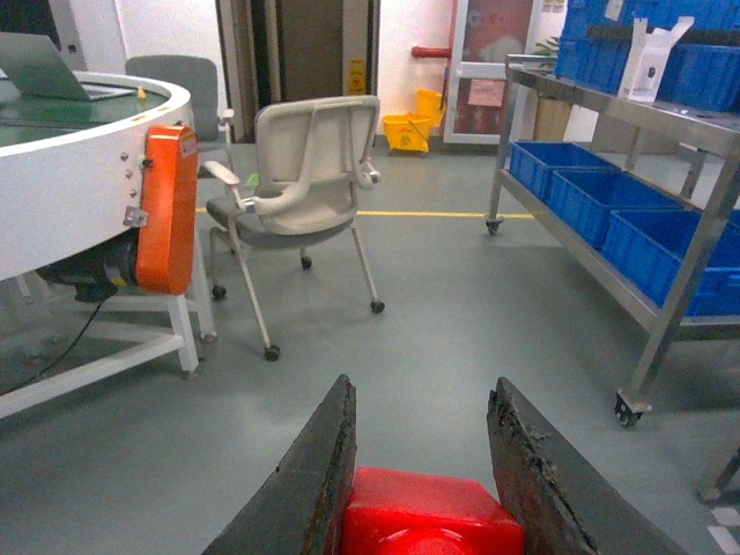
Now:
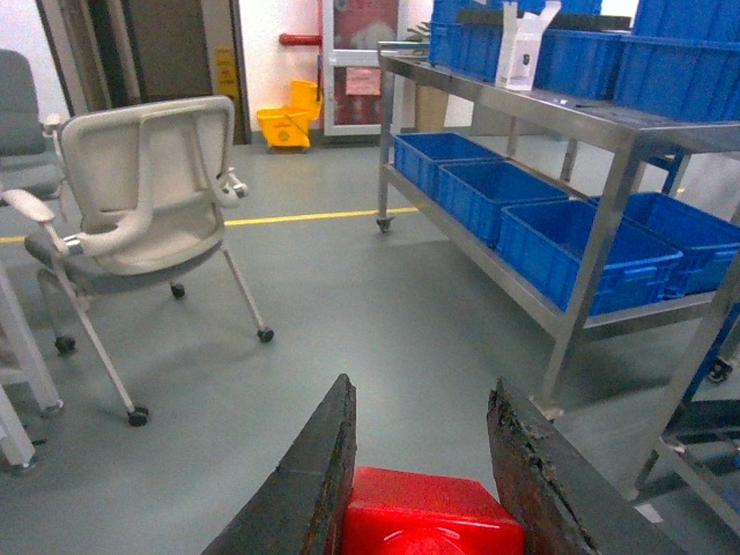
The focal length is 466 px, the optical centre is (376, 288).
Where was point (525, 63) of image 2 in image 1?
[650, 75]
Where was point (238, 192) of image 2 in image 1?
[373, 178]
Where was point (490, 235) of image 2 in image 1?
[597, 237]
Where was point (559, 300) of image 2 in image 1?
[658, 298]
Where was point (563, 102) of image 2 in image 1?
[684, 112]
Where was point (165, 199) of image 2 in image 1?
[320, 175]
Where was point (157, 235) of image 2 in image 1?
[308, 205]
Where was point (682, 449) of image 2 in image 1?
out of view
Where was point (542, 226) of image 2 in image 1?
[651, 232]
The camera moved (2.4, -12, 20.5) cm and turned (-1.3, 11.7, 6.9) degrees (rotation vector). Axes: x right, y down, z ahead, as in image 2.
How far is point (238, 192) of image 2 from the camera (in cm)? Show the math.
Same point in image 1: (373, 178)
Lens distortion: small
With the camera's turn undone = (373, 178) rotated by (1.3, -11.7, -6.9) degrees = (262, 171)
Shift in x = 262 − 238 = 24 px
Pixels from centre = 262 − 376 = -114 px
Depth = (focal length × move right − pixels from centre × move ahead) / shift = (466 × 2.4 − (-114) × 20.5) / 24 = (1118.4 − (-2337)) / 24 = 3455.4 / 24 = 144.0 cm
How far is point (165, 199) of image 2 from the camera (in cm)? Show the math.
Same point in image 1: (320, 175)
Lens distortion: small
With the camera's turn undone = (320, 175) rotated by (1.3, -11.7, -6.9) degrees = (204, 172)
Shift in x = 204 − 165 = 39 px
Pixels from centre = 204 − 376 = -172 px
Depth = (focal length × move right − pixels from centre × move ahead) / shift = (466 × 2.4 − (-172) × 20.5) / 39 = (1118.4 − (-3526)) / 39 = 4644.4 / 39 = 119.1 cm
